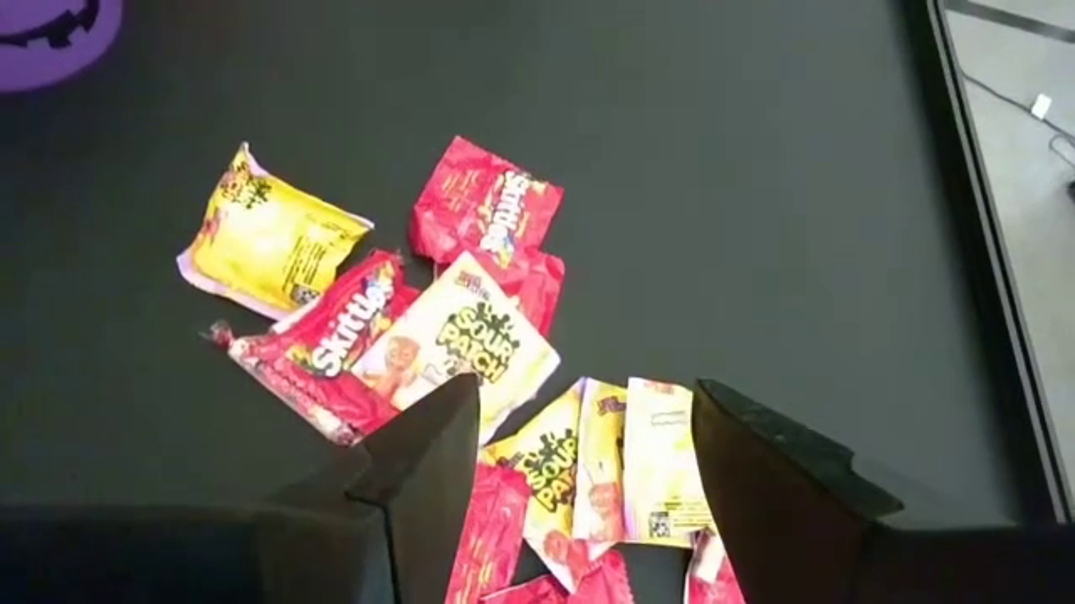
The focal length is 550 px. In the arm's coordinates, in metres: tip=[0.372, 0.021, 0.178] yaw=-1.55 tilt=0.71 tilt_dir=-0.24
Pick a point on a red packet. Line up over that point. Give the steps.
Red packet: at (299, 358)
Spot straight below the gripper: (485, 451)
Gap right in the image ≈ -0.091 m
Gap up in the image ≈ 0.039 m
Image right, in the arm's axes = (cos(yaw), sin(yaw)) = (cos(-1.55), sin(-1.55)) = (0.021, -1.000)
Image up, in the arm's axes = (-sin(yaw), cos(yaw)) = (1.000, 0.021)
Move = gap right * image right + gap up * image up = -0.091 * (0.021, -1.000) + 0.039 * (1.000, 0.021) = (0.037, 0.092) m
Goal = tip + move = (0.372, 0.021) + (0.037, 0.092) = (0.409, 0.113) m
Length of the move = sqrt(0.037^2 + 0.092^2) = 0.099 m
Already lined up (within 0.02 m)? 0.099 >= 0.02, so no
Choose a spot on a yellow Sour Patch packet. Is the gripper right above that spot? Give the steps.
Yellow Sour Patch packet: at (598, 477)
Spot straight below the gripper: (485, 451)
Gap right in the image ≈ 0.057 m
Gap up in the image ≈ -0.013 m
Image right, in the arm's axes = (cos(yaw), sin(yaw)) = (cos(-1.55), sin(-1.55)) = (0.021, -1.000)
Image up, in the arm's axes = (-sin(yaw), cos(yaw)) = (1.000, 0.021)
Move = gap right * image right + gap up * image up = 0.057 * (0.021, -1.000) + (-0.013) * (1.000, 0.021) = (-0.012, -0.057) m
Goal = tip + move = (0.372, 0.021) + (-0.012, -0.057) = (0.360, -0.036) m
Length of the move = sqrt((-0.012)^2 + (-0.057)^2) = 0.058 m
Lined up (within 0.02 m)? 0.058 >= 0.02, so no
